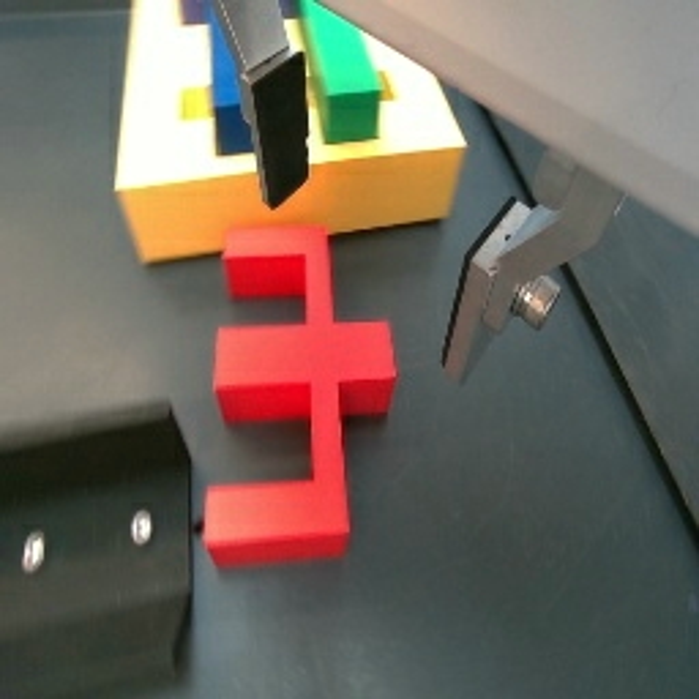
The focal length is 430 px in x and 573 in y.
If I drew a straight line from the board located at x=197, y=222 to the fixture located at x=91, y=547, how long would it be? (Unit: centimetres) -> The straight-line distance between the board located at x=197, y=222 and the fixture located at x=91, y=547 is 16.1 cm.
If I drew a straight line from the surface at x=574, y=105 to the surface at x=331, y=664, how long would it be? (Unit: centimetres) -> The straight-line distance between the surface at x=574, y=105 and the surface at x=331, y=664 is 20.2 cm.
If I drew a straight line from the surface at x=361, y=233 to the surface at x=558, y=503, how long would it be? (Unit: centimetres) -> The straight-line distance between the surface at x=361, y=233 and the surface at x=558, y=503 is 19.3 cm.
If I drew a straight line from the surface at x=550, y=623 to the surface at x=339, y=167, how long would it be? (Unit: centimetres) -> The straight-line distance between the surface at x=550, y=623 and the surface at x=339, y=167 is 23.5 cm.
